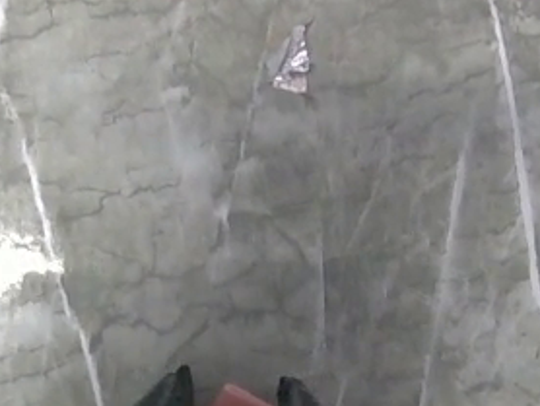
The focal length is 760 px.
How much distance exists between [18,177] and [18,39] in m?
0.026

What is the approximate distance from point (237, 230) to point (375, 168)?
3.1 cm

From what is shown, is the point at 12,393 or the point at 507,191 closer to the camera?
the point at 12,393

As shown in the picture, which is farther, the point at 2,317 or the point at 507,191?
the point at 507,191

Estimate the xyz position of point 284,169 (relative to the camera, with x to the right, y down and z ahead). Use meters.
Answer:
(0.003, -0.006, 0.156)

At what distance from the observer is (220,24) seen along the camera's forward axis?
154mm

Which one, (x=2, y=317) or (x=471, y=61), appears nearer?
(x=2, y=317)

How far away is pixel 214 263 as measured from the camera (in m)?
0.152

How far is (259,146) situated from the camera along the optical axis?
0.155 meters

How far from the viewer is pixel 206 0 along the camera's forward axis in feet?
0.506

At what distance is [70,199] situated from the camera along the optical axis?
5.81 inches

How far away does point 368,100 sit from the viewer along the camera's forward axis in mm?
160

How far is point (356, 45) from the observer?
0.160 metres

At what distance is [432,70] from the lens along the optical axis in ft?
0.534

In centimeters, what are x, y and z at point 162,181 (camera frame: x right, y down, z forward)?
(-2.1, -0.4, 15.1)

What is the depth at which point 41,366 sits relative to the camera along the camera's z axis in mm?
145

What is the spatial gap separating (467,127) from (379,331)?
0.047m

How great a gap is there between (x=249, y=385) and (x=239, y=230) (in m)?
0.032

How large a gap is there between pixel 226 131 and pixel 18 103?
0.040 metres

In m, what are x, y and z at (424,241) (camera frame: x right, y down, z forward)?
(0.032, 0.008, 0.161)

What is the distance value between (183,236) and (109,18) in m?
0.044
